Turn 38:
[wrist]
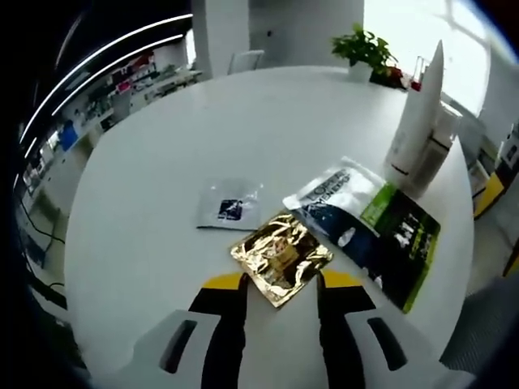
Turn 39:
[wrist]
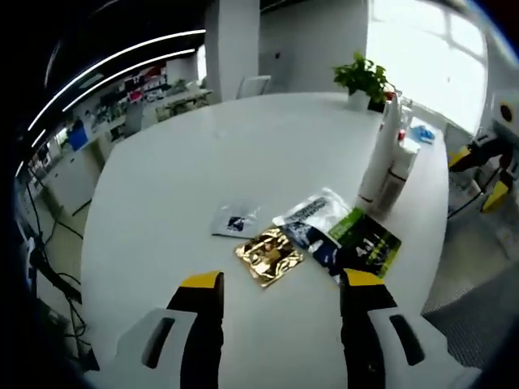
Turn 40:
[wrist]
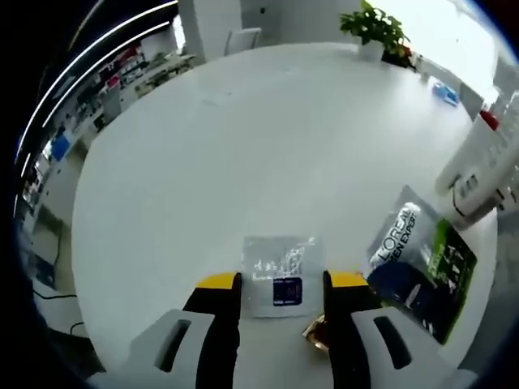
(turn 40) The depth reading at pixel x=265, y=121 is 22.9 cm.
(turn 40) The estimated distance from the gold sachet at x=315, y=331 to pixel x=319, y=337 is 0.6 cm.
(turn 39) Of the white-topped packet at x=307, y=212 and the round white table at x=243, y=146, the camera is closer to the white-topped packet.
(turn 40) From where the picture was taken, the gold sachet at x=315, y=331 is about 9.8 cm away.
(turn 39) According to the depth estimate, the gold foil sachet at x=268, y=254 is 19.8 cm from the camera.
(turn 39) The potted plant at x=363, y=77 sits 69.2 cm from the camera.
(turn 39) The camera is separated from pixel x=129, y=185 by 30.1 cm.
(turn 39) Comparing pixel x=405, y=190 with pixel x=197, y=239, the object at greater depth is pixel x=405, y=190.
